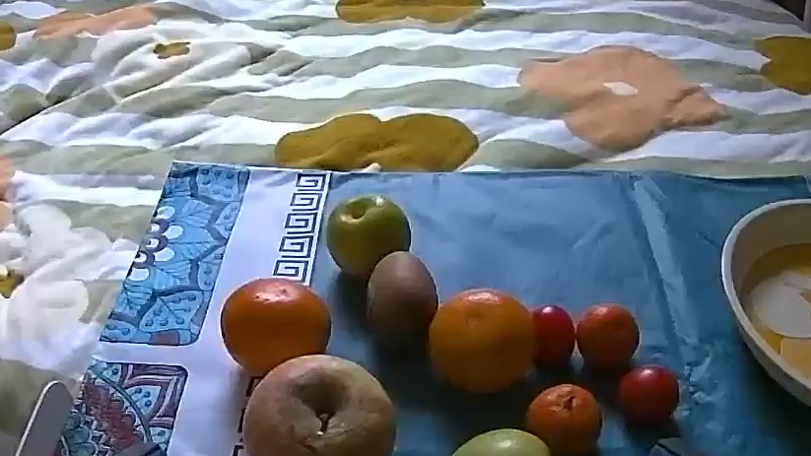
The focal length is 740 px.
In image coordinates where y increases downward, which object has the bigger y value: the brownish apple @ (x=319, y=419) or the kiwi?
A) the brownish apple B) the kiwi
A
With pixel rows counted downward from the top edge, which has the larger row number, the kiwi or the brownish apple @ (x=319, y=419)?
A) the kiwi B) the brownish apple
B
